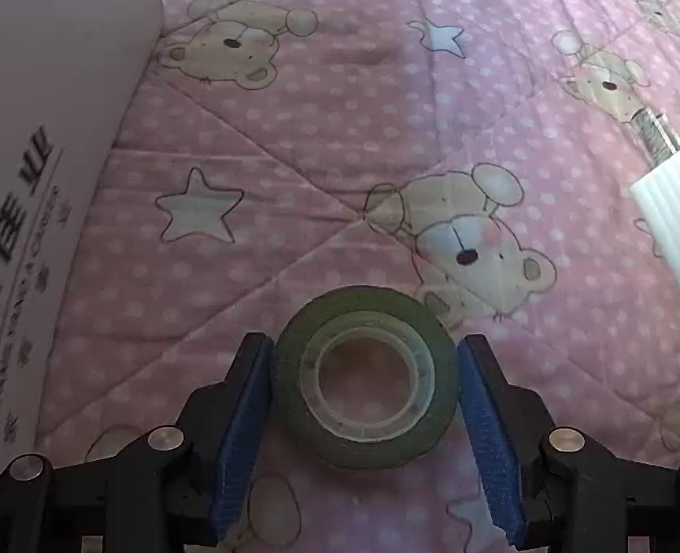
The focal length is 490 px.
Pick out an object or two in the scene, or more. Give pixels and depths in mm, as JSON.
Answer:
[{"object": "green tape roll", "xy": [367, 376], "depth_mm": 127}]

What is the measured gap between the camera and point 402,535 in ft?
0.381

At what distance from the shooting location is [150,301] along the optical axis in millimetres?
135

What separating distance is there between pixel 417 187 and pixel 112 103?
0.354 feet

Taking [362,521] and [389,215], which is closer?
[362,521]

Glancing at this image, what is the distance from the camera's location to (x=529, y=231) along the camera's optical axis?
6.18 inches

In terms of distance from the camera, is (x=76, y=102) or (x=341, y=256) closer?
(x=76, y=102)

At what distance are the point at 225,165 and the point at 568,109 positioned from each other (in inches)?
5.64

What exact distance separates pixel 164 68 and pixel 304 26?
0.205 feet

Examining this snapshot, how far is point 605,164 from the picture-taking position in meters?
0.173

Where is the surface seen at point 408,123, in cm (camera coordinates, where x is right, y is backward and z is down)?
(2.5, -17.0, -5.6)

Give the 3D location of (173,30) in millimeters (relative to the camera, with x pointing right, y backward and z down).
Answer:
(-73, -180, -103)

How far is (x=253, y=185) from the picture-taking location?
0.503 ft

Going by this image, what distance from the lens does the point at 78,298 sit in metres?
0.133

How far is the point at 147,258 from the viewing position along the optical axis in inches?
5.51

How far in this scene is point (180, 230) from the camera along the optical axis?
14.5cm

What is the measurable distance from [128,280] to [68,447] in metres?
0.053

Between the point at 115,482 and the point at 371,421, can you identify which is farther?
the point at 371,421
